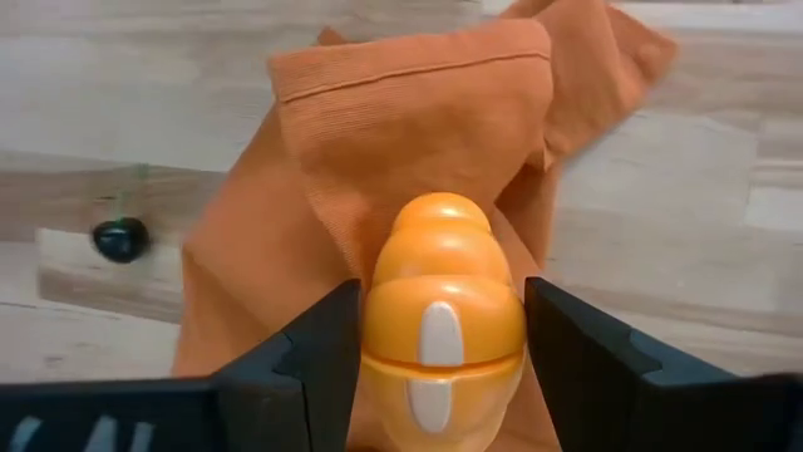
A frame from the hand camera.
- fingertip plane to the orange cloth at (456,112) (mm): 41
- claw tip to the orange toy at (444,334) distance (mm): 21
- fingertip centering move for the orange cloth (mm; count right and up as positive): [4, 44]
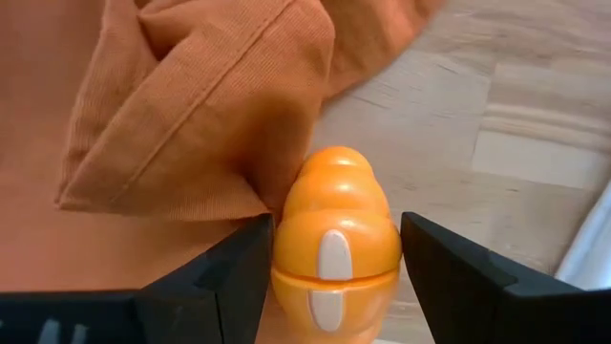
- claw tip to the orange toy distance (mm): 23
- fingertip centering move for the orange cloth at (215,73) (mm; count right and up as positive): [-36, 51]
